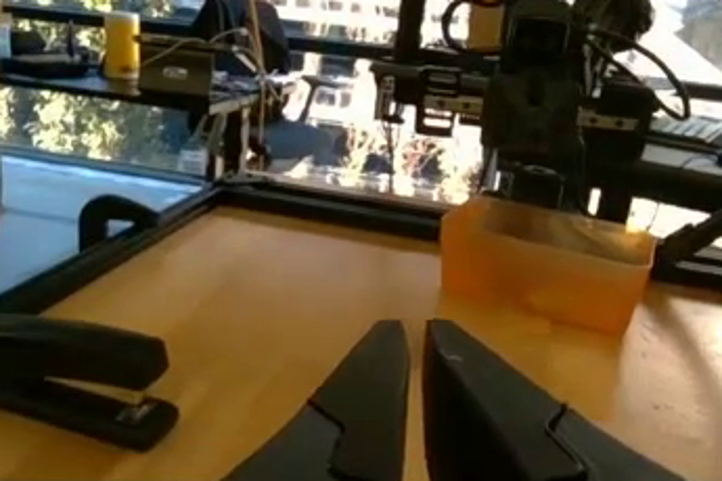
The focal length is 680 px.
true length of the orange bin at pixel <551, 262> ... 18 cm
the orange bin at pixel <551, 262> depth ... 59 cm
